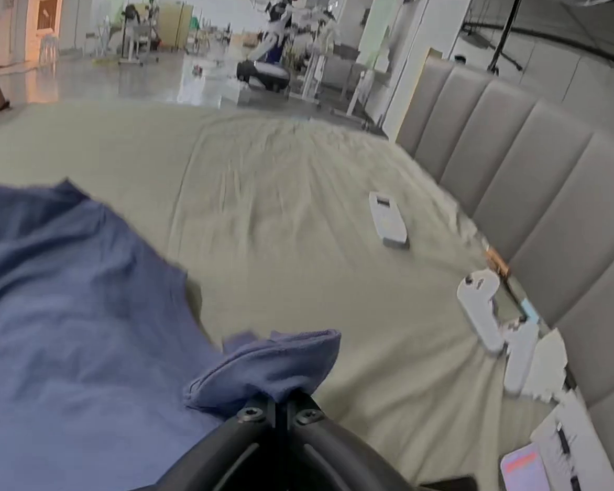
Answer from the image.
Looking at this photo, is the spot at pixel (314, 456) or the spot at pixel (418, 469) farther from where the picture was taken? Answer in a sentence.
That's the spot at pixel (418, 469).
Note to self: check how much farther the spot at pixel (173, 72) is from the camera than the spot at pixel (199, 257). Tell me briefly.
258.1 cm behind.
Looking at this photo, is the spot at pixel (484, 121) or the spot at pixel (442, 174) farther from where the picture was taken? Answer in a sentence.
The spot at pixel (442, 174) is further away.
